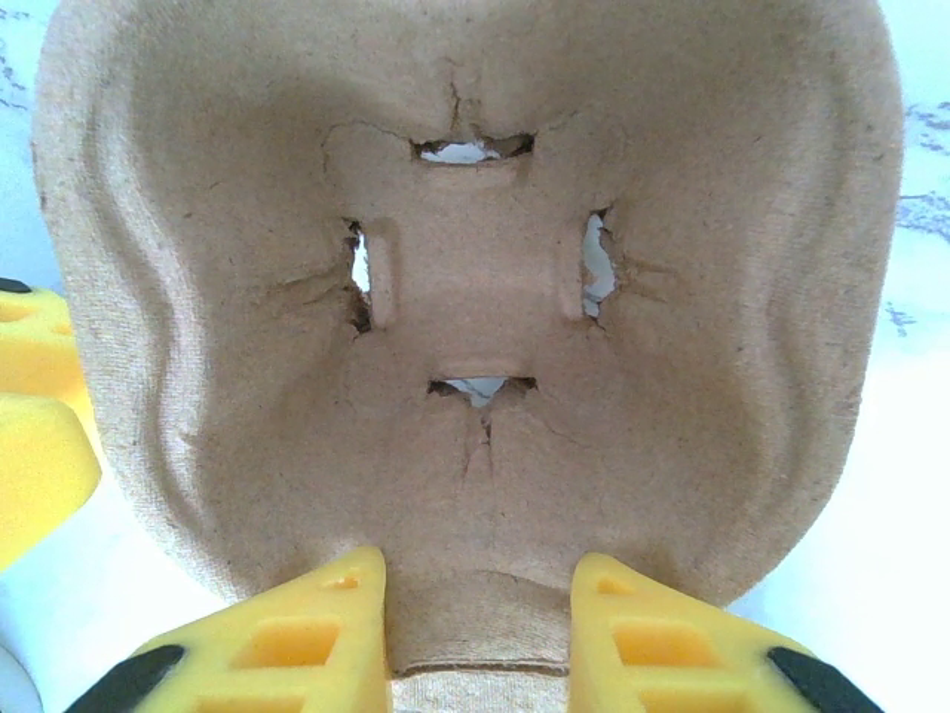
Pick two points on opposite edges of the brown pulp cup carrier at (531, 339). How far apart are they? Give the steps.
Real size ≈ 10.1 cm
Endpoints: (79, 339), (870, 339)
Size in the image = 870 - 79 = 791 px
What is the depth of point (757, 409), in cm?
7.8
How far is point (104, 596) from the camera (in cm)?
18.7
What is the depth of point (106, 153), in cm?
7.0
